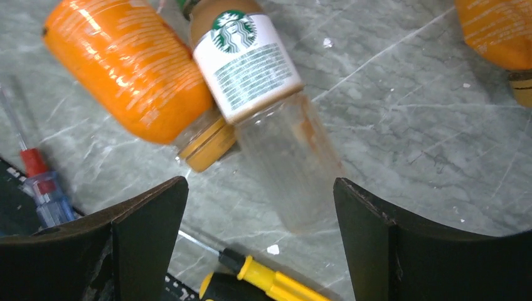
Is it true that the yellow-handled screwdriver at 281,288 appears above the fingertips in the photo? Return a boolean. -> False.
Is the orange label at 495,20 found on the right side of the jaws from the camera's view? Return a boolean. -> true
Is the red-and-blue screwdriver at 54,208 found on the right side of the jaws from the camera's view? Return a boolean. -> false
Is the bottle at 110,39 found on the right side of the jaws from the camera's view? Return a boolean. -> false
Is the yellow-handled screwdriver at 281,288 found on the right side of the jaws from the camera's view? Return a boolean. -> true
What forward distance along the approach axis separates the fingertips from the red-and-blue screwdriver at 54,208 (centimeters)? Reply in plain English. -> In the pointing direction, the distance still to close between the jaws and the red-and-blue screwdriver at 54,208 is 2.1 cm.
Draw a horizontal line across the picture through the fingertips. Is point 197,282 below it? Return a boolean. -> True.
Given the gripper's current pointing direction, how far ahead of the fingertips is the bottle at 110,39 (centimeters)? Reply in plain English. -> The forward distance from the fingertips along the tool axis to the bottle at 110,39 is 5.4 cm.
